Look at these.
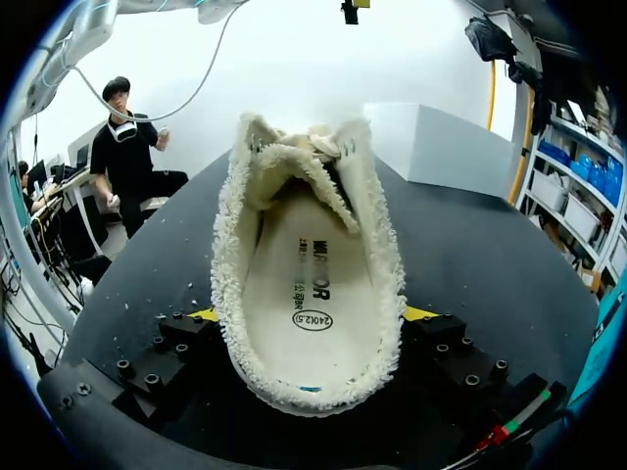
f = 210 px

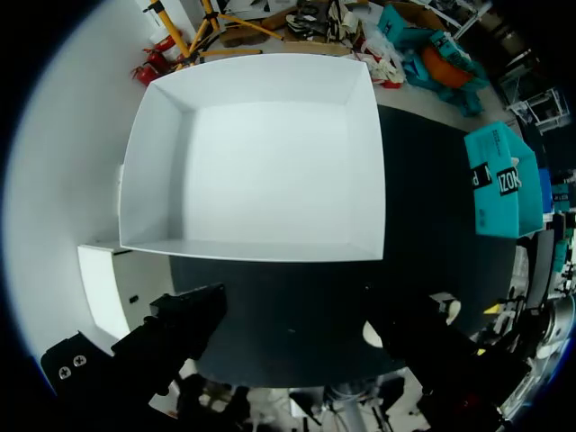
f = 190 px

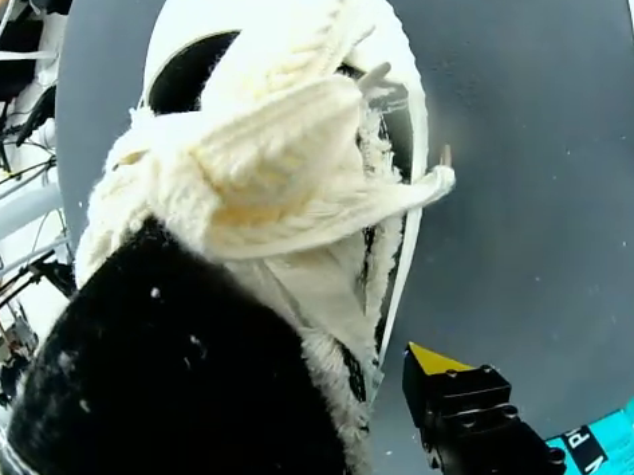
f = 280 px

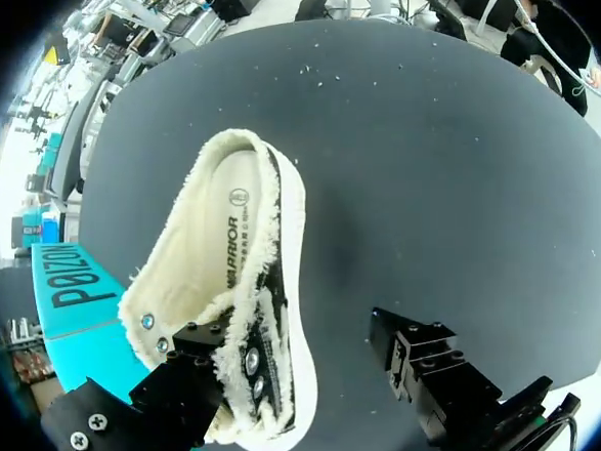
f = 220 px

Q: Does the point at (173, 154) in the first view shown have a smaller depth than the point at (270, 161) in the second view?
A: No
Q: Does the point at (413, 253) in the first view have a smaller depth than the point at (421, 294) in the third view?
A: No
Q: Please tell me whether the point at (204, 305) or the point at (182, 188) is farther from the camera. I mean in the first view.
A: The point at (182, 188)
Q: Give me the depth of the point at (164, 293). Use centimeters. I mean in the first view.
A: 11.5 cm
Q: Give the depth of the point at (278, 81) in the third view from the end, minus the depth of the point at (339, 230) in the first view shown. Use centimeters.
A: 13.7 cm
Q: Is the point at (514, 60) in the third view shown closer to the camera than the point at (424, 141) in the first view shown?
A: Yes
